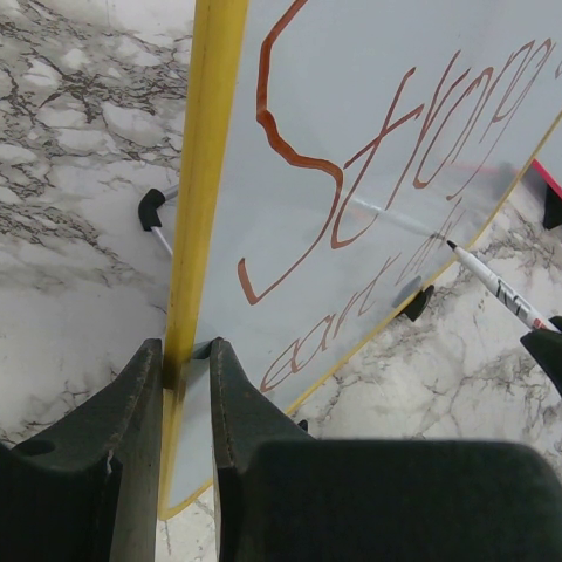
### To stack the marker near (x=526, y=313) on top of the yellow strip near (x=184, y=299), which way across the picture must the marker near (x=526, y=313) be moved, left or right?
Left

### If this photo were rotated 180 degrees, would the marker near (x=526, y=313) end up to the left or right of the yellow strip near (x=184, y=299)?
Left

### If a torch held at the camera lights two identical objects, which ends up lit more weakly, the marker near (x=526, y=313) or the yellow strip near (x=184, y=299)?
The marker

